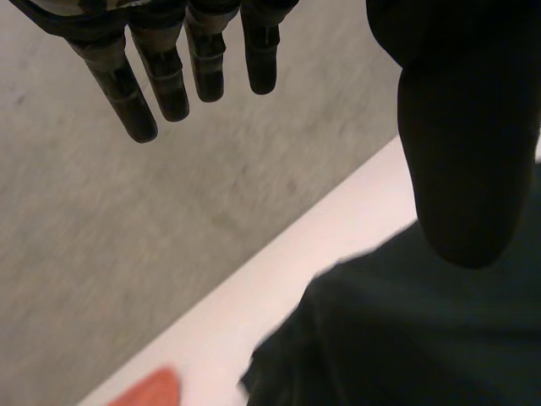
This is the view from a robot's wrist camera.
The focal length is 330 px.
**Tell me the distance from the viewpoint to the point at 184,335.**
58.3 cm

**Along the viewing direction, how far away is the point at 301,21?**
78.9 cm

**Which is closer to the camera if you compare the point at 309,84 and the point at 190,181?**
the point at 190,181

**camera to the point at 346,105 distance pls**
84.2 cm

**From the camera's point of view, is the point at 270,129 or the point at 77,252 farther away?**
the point at 270,129

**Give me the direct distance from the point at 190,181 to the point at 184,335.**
29.7 cm

